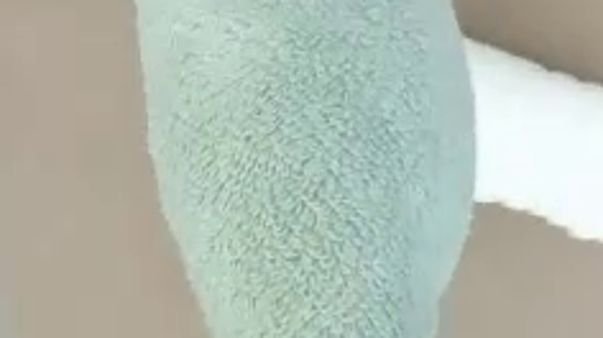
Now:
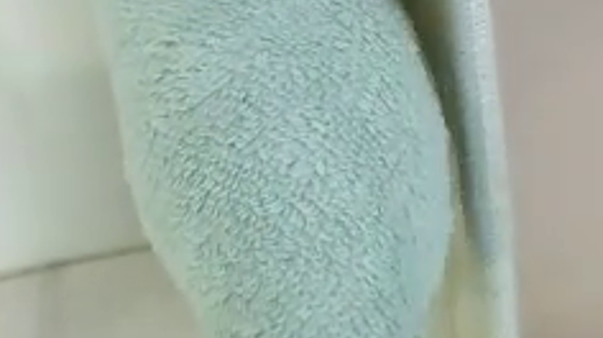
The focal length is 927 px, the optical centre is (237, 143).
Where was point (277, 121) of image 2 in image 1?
moved
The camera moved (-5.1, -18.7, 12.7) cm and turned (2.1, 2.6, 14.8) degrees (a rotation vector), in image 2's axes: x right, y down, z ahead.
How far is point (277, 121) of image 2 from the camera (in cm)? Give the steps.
Same point in image 1: it moved, so can't triangulate
Depth ≈ 13.2 cm
